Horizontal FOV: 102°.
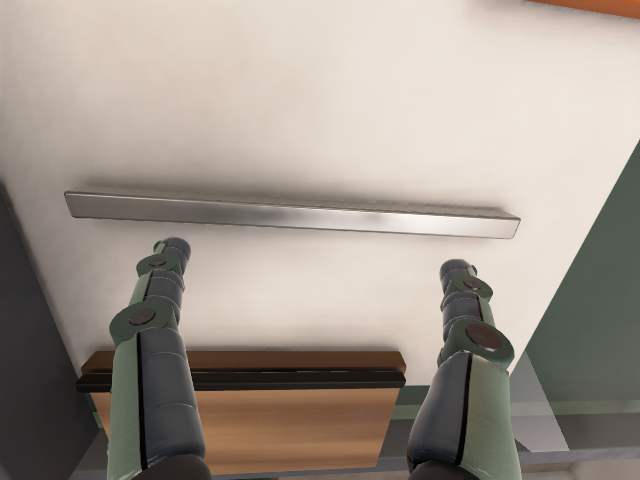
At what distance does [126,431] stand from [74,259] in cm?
14.5

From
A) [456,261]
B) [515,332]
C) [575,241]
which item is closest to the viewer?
[456,261]

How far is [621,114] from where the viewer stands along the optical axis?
0.130m

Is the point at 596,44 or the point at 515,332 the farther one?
the point at 515,332

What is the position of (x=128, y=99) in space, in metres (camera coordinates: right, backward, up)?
(-0.082, -0.110, 0.060)

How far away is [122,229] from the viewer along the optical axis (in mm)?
133

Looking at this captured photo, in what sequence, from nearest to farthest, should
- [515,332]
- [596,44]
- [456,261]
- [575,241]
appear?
[456,261], [596,44], [575,241], [515,332]

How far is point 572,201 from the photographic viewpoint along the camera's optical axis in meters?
0.147

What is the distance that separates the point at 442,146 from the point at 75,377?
259 millimetres

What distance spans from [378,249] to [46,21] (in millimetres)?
172

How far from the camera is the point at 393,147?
12.7cm

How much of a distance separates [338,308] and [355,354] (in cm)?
3.8

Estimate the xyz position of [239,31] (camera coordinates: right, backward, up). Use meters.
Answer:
(-0.033, -0.104, 0.084)

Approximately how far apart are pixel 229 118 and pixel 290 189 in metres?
0.042

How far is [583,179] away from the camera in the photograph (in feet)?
0.467

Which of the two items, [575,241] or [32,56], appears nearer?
[32,56]

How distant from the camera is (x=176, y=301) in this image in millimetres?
65

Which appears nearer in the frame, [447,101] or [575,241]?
[447,101]

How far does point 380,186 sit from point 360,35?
65mm

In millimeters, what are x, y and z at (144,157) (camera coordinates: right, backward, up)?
(-82, -120, 38)

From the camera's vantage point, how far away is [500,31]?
0.365ft

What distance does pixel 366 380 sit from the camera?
158 mm

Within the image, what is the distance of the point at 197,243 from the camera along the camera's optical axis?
0.458ft
